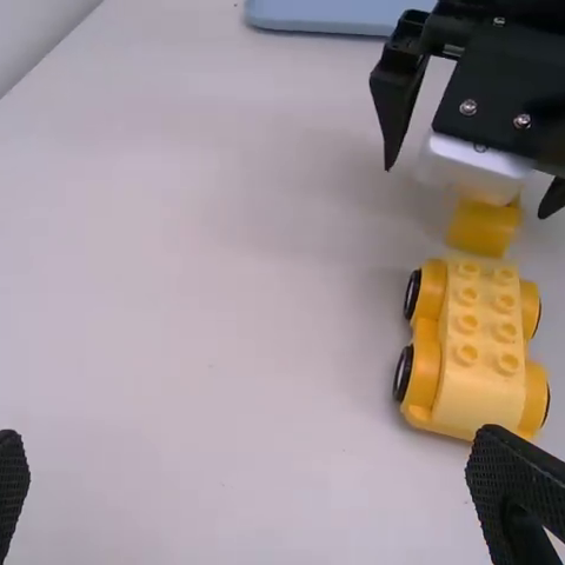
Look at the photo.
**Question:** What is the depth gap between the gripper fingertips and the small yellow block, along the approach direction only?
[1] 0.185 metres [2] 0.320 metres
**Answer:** 1

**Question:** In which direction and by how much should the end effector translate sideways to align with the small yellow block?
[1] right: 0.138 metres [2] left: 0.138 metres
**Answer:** 1

